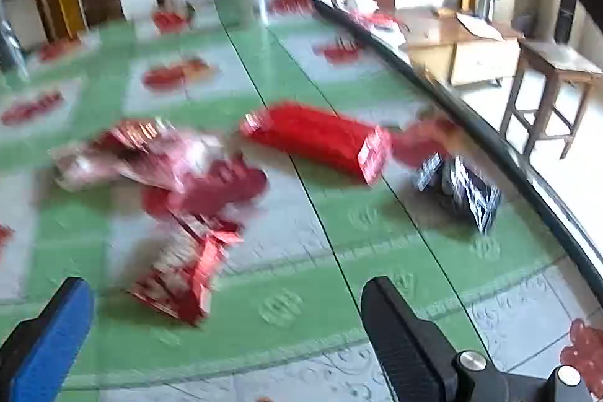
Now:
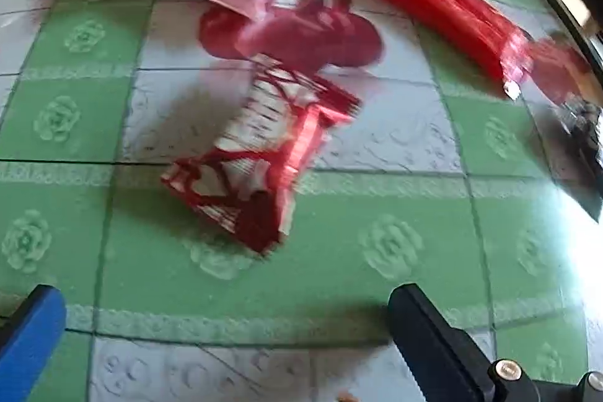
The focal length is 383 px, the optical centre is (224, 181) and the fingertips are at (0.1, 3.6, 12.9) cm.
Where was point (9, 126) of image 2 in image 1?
[31, 278]
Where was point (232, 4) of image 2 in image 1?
[160, 183]
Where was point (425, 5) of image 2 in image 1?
[296, 143]
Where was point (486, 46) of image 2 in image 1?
[344, 157]
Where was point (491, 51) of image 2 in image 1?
[348, 159]
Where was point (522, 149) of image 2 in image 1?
[383, 218]
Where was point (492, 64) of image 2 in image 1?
[351, 167]
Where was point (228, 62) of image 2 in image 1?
[162, 220]
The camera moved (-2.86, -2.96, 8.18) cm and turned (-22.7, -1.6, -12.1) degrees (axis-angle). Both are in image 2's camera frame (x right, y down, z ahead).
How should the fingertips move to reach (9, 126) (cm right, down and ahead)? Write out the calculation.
Same point in image 1: (31, 278)
Lens distortion: too large to triangulate
Estimated depth ≈ 14.1 cm
Right of the camera ≈ -9.0 cm
Down from the camera ≈ -2.3 cm
Offset = (right, down, depth) − fingertips = (-9.0, -2.3, 14.1) − (0.1, 3.6, 12.9) = (-9.1, -5.9, 1.2) cm
If I closed now, would that point be between the fingertips? no
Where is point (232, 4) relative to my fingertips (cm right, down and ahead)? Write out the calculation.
Same point in image 1: (160, 183)
Lens distortion: large, but it mostly cancels out here
With the camera's turn undone = (160, 183) rotated by (22.7, 1.6, 12.1) degrees = (184, 11)
Parallax in x = 184 − 232 = -48 px
Pixels from centre = 184 − 224 = -40 px
Depth = (focal length × move right − pixels from centre × move ahead) / parallax = (383 × (-2.86) − (-40) × 8.18) / (-48) = (-1095.38 − (-327.2)) / (-48) = -768.18 / (-48) = 16.0 cm
Right of the camera ≈ 0.3 cm
Down from the camera ≈ -8.0 cm
Offset = (right, down, depth) − fingertips = (0.3, -8.0, 16.0) − (0.1, 3.6, 12.9) = (0.2, -11.6, 3.1) cm
If I closed now, would that point be between the fingertips? no
